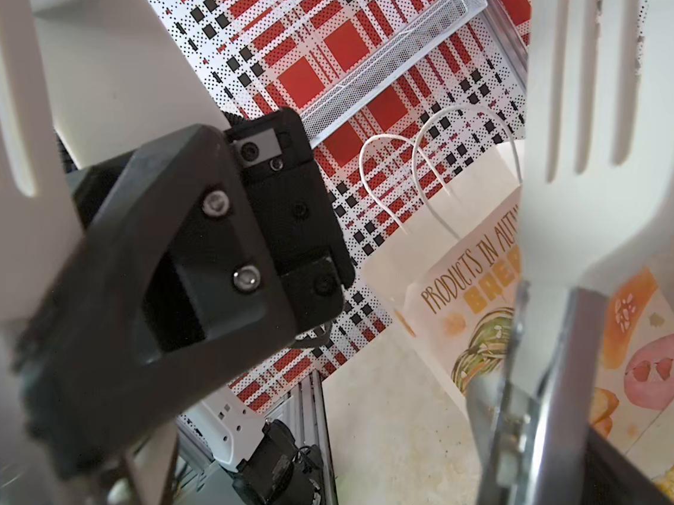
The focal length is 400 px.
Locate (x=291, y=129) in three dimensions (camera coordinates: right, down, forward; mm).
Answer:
(-14, -37, 125)

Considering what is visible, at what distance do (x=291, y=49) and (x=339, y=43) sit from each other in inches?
3.77

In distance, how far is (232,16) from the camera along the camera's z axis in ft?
2.37

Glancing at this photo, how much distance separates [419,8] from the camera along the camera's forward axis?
0.76m

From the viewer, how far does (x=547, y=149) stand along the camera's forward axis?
79mm

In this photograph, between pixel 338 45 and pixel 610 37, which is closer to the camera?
pixel 610 37

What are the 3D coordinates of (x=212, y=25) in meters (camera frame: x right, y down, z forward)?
(-0.234, -0.403, 0.723)

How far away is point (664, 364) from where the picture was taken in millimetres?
384

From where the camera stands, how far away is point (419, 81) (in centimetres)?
79.5

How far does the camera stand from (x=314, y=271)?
12.5cm

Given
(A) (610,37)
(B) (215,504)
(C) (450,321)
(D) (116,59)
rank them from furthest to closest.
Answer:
(B) (215,504)
(C) (450,321)
(D) (116,59)
(A) (610,37)

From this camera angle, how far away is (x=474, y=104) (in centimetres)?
82.1

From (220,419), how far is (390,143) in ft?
1.86

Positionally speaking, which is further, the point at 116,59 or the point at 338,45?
the point at 338,45

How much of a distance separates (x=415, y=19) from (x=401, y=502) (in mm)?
734

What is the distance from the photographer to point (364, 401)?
72.0 cm

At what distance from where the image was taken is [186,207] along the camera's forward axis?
0.09 m

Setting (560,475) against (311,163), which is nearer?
(560,475)

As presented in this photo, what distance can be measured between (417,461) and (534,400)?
1.780 feet

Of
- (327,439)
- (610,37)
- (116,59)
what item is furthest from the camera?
(327,439)

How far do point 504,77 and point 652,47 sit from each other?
2.904ft

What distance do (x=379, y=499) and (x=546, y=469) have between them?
554mm

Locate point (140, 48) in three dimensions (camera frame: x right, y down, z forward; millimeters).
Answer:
(-56, -55, 111)
